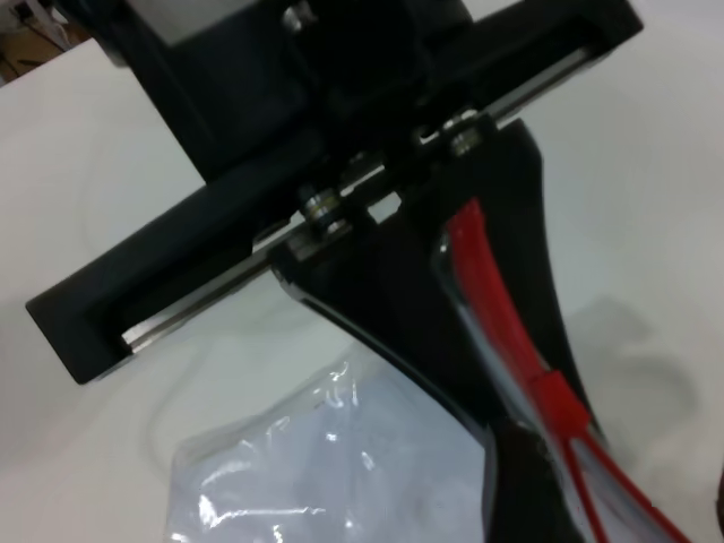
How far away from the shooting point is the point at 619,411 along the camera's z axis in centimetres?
26.7

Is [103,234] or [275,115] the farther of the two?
[103,234]

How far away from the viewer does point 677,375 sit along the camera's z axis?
266 mm

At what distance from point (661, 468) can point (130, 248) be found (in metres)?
0.207

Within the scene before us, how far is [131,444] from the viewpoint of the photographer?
323 mm

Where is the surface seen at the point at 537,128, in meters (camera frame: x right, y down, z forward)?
(0.099, -0.081, 0.376)

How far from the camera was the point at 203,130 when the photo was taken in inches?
4.94

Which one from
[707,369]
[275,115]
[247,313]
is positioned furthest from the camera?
[247,313]

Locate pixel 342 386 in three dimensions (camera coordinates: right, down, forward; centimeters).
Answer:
(-0.6, 4.9, 30.6)

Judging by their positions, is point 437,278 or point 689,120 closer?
point 437,278

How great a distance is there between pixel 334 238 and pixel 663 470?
0.586ft

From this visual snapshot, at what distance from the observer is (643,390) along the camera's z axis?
26.8 centimetres

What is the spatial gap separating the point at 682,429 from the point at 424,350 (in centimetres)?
16.6

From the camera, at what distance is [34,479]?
1.077 ft

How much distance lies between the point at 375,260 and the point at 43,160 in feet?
1.448

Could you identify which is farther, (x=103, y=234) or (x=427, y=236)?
(x=103, y=234)

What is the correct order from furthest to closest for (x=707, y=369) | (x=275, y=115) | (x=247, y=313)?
(x=247, y=313) → (x=707, y=369) → (x=275, y=115)

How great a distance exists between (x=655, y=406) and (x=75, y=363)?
215mm

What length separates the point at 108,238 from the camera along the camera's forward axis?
42.5 cm

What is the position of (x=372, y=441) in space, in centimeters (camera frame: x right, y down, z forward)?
(0.7, 6.9, 28.7)

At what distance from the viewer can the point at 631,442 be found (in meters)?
0.259

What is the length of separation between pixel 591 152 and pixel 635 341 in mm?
114

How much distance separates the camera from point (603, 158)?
0.347 metres
